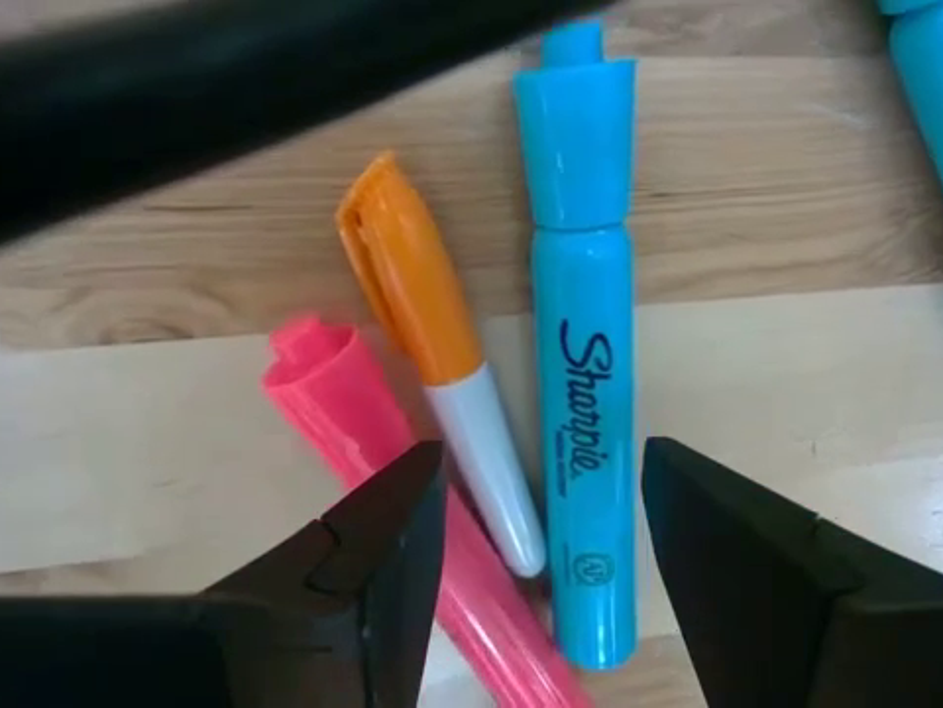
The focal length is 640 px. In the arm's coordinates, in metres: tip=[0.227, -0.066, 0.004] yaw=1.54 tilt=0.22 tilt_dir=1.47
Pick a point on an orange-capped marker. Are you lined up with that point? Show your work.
Orange-capped marker: at (391, 236)
Where the gripper would land: (538, 448)
Offset right in the image ≈ -0.024 m
Offset up in the image ≈ 0.039 m
Image right, in the arm's axes = (cos(yaw), sin(yaw)) = (cos(1.54), sin(1.54)) = (0.031, 1.000)
Image up, in the arm's axes = (-sin(yaw), cos(yaw)) = (-1.000, 0.031)
Move = offset right * image right + offset up * image up = -0.024 * (0.031, 1.000) + 0.039 * (-1.000, 0.031) = (-0.040, -0.023) m
Goal = tip + move = (0.227, -0.066) + (-0.040, -0.023) = (0.187, -0.089) m
Distance to move = sqrt((-0.040)^2 + (-0.023)^2) = 0.046 m
Lined up (within 0.02 m)? 0.046 >= 0.02, so no
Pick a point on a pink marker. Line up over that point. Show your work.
Pink marker: at (325, 384)
Where the gripper would land: (538, 448)
Offset right in the image ≈ -0.037 m
Offset up in the image ≈ 0.016 m
Image right, in the arm's axes = (cos(yaw), sin(yaw)) = (cos(1.54), sin(1.54)) = (0.031, 1.000)
Image up, in the arm's axes = (-sin(yaw), cos(yaw)) = (-1.000, 0.031)
Move = offset right * image right + offset up * image up = -0.037 * (0.031, 1.000) + 0.016 * (-1.000, 0.031) = (-0.017, -0.037) m
Goal = tip + move = (0.227, -0.066) + (-0.017, -0.037) = (0.210, -0.103) m
Distance to move = sqrt((-0.017)^2 + (-0.037)^2) = 0.041 m
Lined up before moving (within 0.02 m)? 0.041 >= 0.02, so no
